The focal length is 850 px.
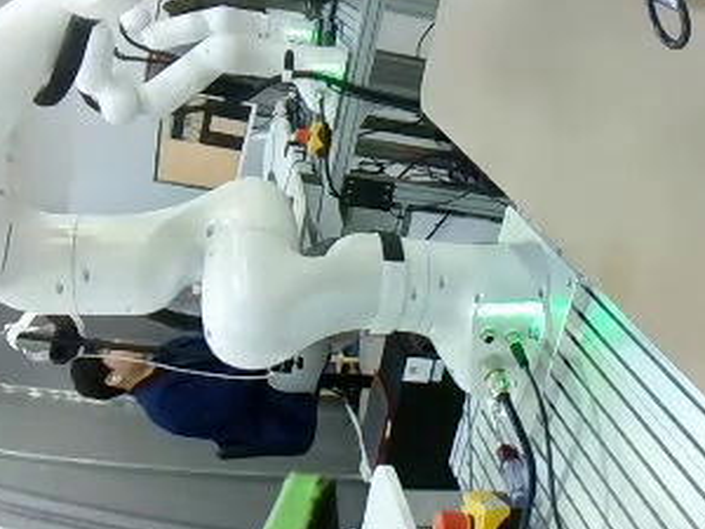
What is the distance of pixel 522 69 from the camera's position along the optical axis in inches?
29.96

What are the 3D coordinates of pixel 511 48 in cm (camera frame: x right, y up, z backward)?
(15.1, 21.1, -80.0)

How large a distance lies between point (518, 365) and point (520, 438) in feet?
0.291

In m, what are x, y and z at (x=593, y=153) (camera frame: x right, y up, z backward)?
(0.179, 0.083, -0.615)

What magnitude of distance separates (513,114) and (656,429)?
0.322 meters

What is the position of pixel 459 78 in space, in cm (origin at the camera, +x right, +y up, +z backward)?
(11.8, 21.0, -94.2)

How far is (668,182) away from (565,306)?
1.434 ft

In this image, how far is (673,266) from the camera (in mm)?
497

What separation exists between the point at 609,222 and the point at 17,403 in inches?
148.80

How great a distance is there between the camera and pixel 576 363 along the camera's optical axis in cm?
89.2

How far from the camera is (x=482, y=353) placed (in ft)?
3.316

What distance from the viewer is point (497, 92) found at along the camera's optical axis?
82.7 cm

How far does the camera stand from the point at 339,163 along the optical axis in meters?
2.225

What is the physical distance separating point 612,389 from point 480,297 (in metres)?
0.221

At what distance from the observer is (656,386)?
2.430 ft

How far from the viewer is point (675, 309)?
19.27 inches

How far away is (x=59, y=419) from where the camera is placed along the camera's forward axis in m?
3.835

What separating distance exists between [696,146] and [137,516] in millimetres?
3480
